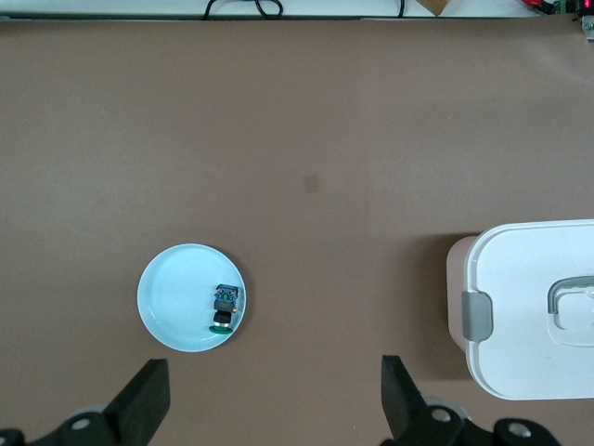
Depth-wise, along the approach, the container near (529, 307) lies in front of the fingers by 0.30 m.
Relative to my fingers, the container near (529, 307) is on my right.
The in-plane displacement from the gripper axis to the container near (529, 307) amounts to 0.31 m right and 0.07 m down.
